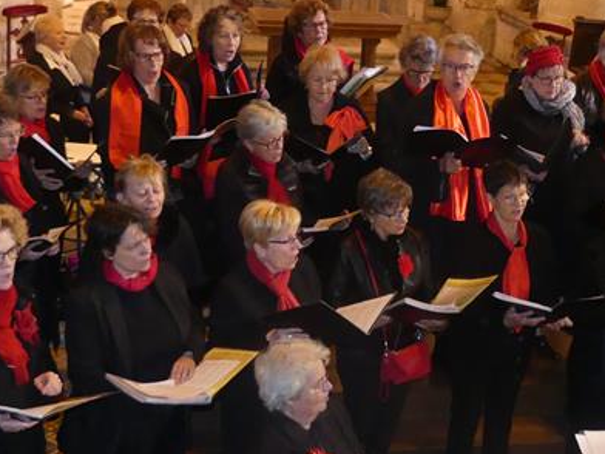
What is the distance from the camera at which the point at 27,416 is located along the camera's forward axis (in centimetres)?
347

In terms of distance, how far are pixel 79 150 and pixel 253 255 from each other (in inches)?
91.7

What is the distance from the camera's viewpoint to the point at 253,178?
4997 millimetres

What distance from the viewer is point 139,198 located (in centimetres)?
425

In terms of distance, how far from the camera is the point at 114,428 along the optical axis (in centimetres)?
403

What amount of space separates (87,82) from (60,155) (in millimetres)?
2305

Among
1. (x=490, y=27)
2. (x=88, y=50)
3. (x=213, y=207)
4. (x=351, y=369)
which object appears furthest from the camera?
(x=490, y=27)

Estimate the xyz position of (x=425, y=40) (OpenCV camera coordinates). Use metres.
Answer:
(0.62, -0.93, 5.72)

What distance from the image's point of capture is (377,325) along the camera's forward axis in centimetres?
433

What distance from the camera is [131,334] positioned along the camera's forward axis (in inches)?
156

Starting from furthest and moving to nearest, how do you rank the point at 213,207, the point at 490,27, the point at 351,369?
1. the point at 490,27
2. the point at 213,207
3. the point at 351,369

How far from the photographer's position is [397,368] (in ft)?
15.2

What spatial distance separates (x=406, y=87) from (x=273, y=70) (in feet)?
2.63

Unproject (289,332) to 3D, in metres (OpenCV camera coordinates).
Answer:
(-0.04, 0.37, 4.02)

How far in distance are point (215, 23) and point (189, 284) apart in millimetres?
1953

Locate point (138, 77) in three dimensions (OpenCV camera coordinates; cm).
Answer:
(-81, -73, 569)

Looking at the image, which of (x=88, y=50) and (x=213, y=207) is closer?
(x=213, y=207)

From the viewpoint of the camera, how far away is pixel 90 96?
7250mm

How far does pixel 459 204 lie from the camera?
5567 millimetres

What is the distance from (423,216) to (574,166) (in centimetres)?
79

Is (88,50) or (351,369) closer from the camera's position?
(351,369)

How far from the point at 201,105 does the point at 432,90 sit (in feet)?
4.14

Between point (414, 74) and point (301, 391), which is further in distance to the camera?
point (414, 74)
